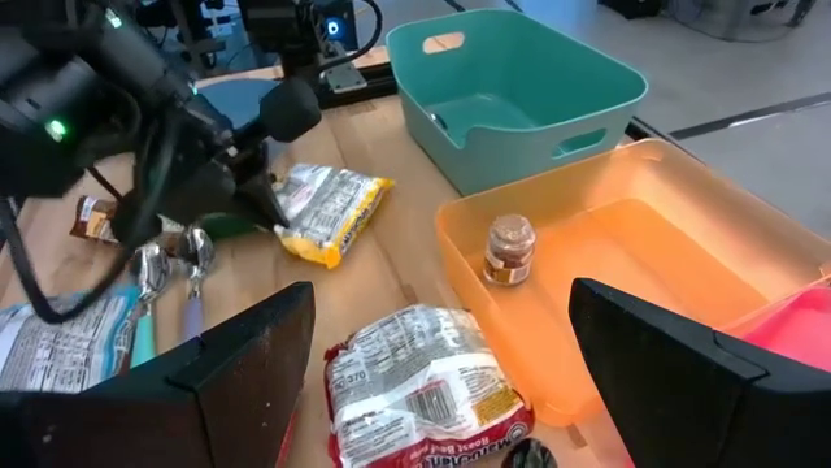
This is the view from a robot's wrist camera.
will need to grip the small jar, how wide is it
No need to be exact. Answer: Roughly 37 mm
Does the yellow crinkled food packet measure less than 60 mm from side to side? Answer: No
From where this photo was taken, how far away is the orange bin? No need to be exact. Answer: Roughly 424 mm
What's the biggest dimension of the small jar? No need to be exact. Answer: Roughly 64 mm
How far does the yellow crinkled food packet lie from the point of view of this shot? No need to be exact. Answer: Roughly 417 mm
